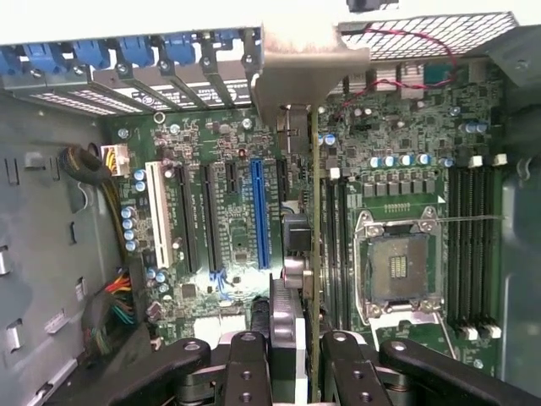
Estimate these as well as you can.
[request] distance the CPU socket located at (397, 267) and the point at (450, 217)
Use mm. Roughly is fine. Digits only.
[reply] 60
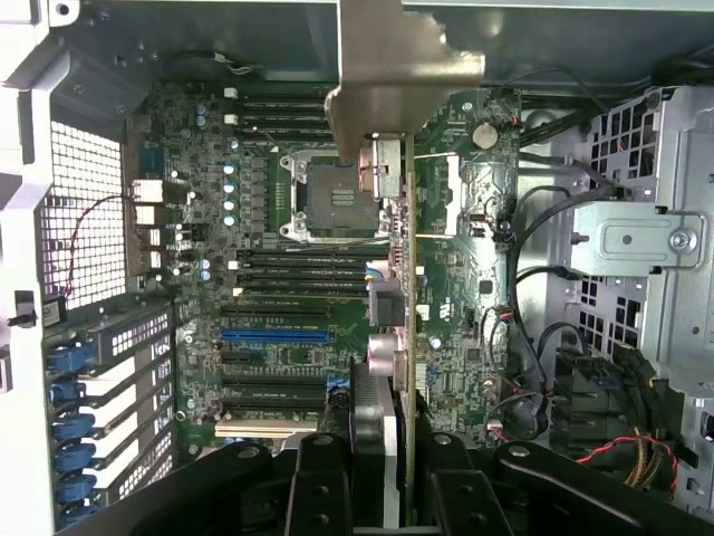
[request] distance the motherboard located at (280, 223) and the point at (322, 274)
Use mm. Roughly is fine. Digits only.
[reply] 54
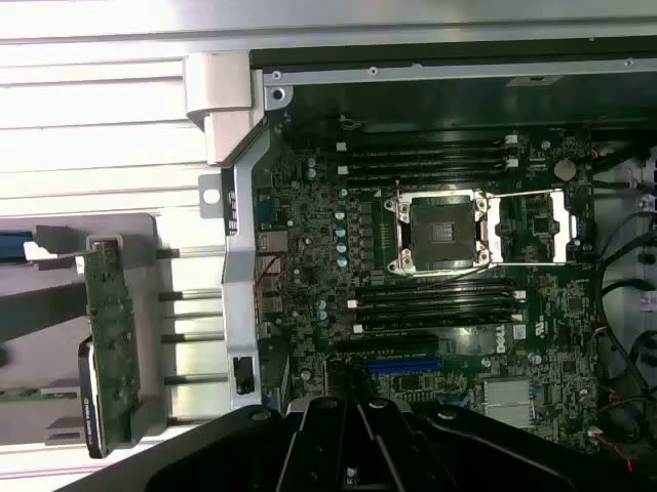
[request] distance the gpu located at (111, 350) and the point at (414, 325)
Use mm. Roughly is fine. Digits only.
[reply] 251
